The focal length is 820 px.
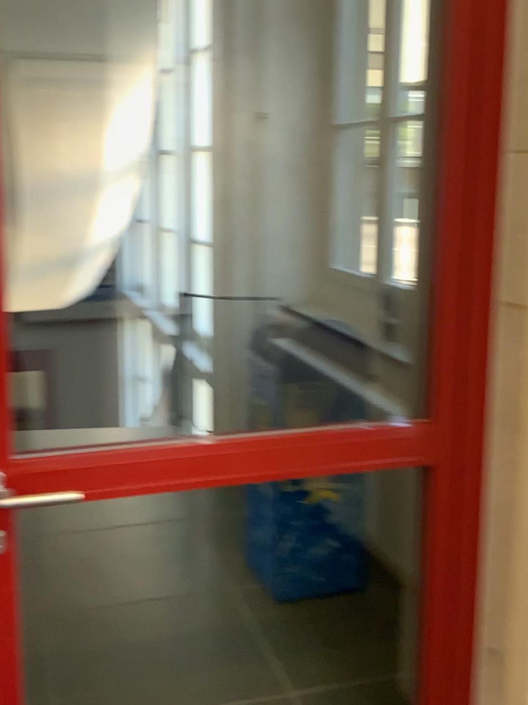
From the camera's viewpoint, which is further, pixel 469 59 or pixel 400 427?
pixel 400 427

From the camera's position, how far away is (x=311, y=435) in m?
1.67

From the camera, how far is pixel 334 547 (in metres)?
3.27

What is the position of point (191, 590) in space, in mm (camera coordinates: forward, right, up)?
(3242, -282, -913)

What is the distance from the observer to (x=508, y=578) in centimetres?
184

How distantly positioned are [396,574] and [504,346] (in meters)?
1.87

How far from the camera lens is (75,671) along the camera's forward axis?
2.71 m

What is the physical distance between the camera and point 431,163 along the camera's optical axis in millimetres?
1667

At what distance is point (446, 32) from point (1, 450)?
1170mm

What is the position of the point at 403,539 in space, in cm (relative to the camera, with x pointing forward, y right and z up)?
(327, 54, -72)

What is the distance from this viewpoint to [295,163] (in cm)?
392

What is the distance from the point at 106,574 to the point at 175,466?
74.0 inches

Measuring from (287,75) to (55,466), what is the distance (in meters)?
2.84

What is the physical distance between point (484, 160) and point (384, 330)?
1591mm

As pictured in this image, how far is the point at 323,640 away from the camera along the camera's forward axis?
116 inches

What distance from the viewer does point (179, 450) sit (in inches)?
64.1

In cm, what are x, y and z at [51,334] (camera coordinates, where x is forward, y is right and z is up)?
(440, -114, 10)

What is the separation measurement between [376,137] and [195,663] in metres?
2.01

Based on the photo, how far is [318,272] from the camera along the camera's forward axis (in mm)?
3846
